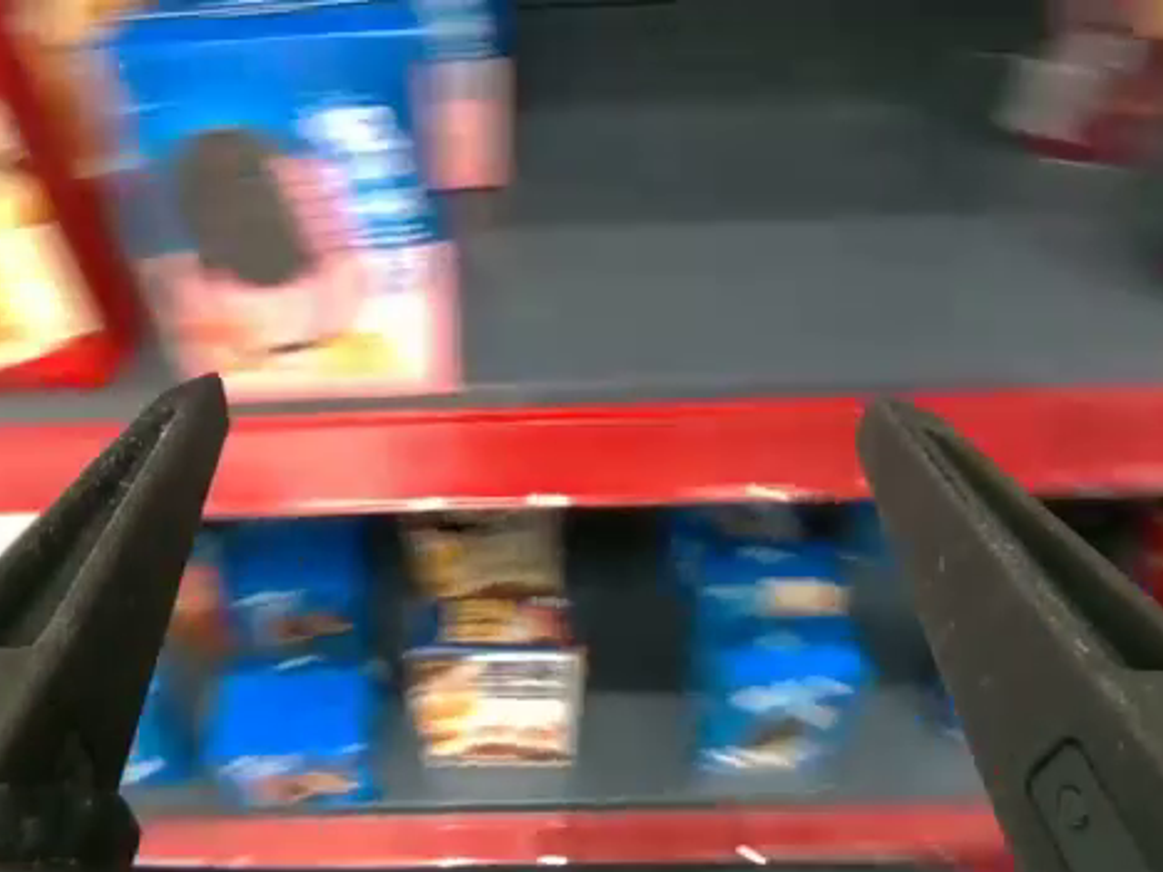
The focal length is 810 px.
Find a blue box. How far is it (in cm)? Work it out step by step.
Pixel: (291, 709)
Edge pixels: (289, 664), (289, 806)
Size in the image = 806 − 664 = 142 px
Actual size ≈ 9.6 cm
Depth = focal length × actual size ÷ size in the image = 810 × 9.6 ÷ 142 = 54.8 cm
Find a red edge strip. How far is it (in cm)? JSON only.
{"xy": [1082, 438], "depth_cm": 25.9}
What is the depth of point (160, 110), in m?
0.18
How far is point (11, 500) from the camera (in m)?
0.22
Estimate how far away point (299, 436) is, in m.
0.23
